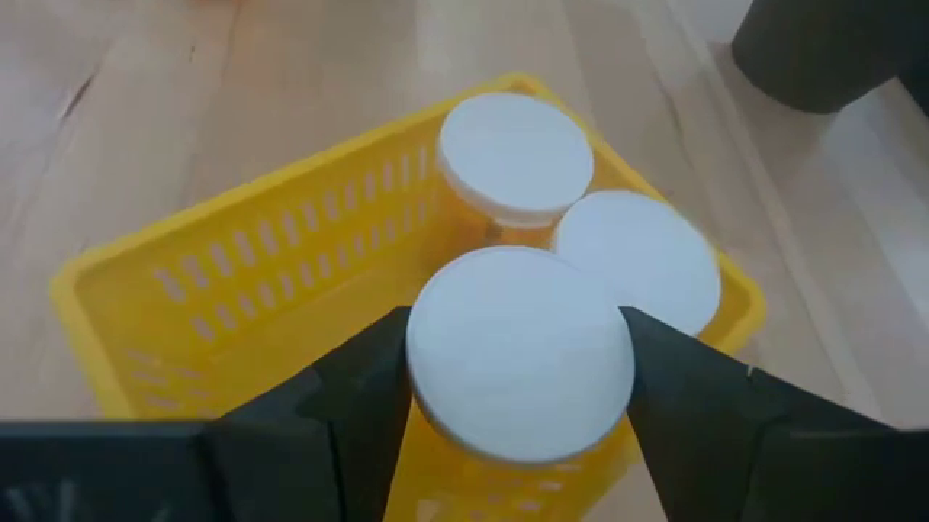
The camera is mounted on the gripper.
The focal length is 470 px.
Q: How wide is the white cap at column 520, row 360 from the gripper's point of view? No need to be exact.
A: 44 millimetres
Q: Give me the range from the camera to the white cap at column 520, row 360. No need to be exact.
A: 95 millimetres
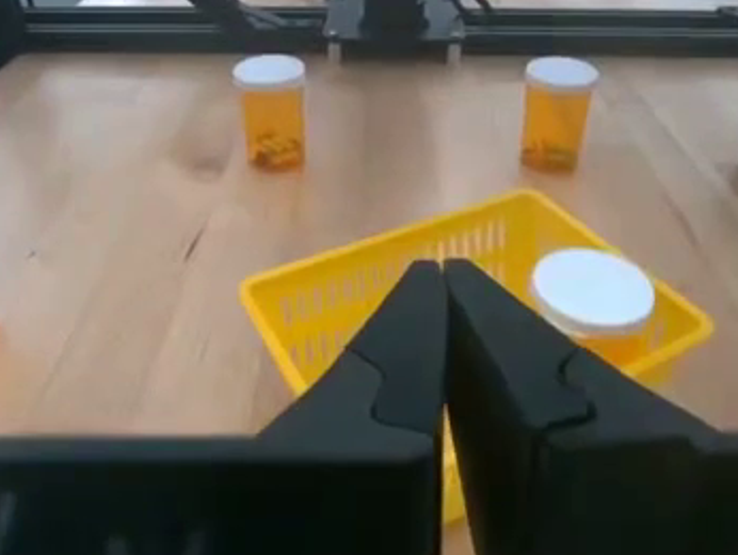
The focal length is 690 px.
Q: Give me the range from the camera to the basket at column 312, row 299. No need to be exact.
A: 297 millimetres
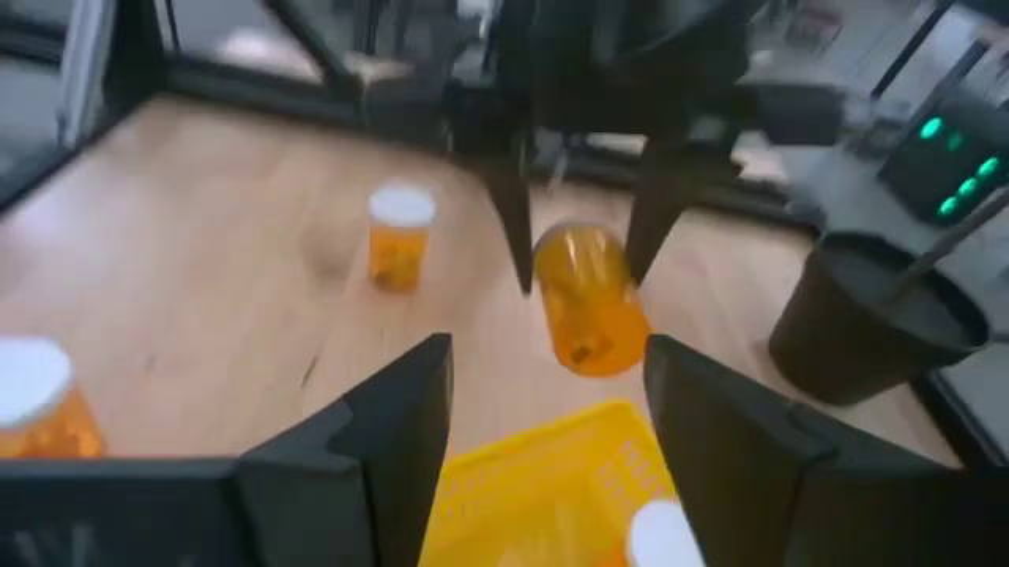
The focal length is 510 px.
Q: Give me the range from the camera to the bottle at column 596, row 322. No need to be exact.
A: 205 millimetres
